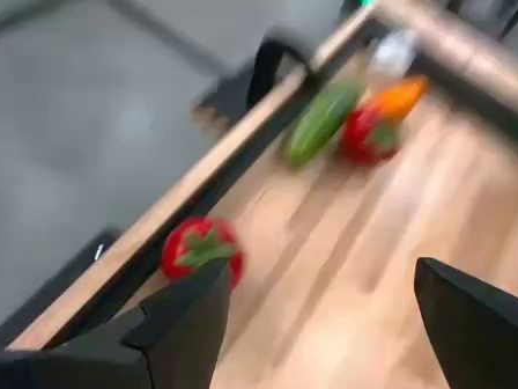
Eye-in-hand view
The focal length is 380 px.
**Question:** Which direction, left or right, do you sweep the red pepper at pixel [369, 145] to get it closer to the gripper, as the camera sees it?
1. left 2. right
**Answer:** 1. left

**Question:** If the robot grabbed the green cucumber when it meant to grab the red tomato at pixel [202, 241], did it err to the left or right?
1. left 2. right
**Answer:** 2. right

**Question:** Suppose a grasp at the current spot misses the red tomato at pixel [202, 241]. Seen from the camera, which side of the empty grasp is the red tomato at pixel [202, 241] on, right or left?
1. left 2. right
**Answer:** 1. left

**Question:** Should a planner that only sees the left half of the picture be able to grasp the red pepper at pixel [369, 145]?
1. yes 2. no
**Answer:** 2. no

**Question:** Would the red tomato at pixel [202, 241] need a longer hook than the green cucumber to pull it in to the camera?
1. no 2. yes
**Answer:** 1. no

